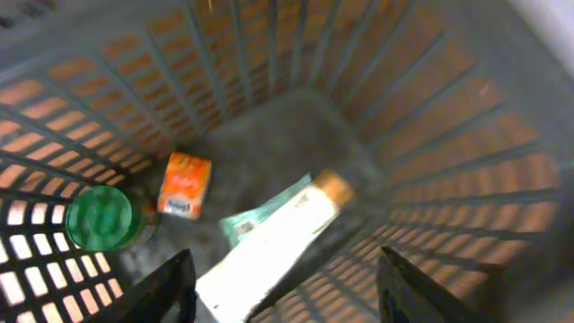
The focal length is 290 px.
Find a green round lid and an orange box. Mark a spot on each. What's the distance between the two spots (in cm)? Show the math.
Green round lid: at (100, 219), depth ~ 29.3 cm
Orange box: at (188, 171), depth ~ 36.4 cm
Difference across the image ~ 8.0 cm
Depth difference = 36.4 - 29.3 = 7.1 cm
Total distance = sqrt(difference across the image**2 + depth difference**2) = sqrt(8.0**2 + 7.1**2) = 10.7 cm
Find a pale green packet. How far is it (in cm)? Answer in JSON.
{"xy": [238, 224], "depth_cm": 36.1}
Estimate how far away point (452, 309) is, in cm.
6.2
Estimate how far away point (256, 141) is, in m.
0.407
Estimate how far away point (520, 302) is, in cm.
14.7
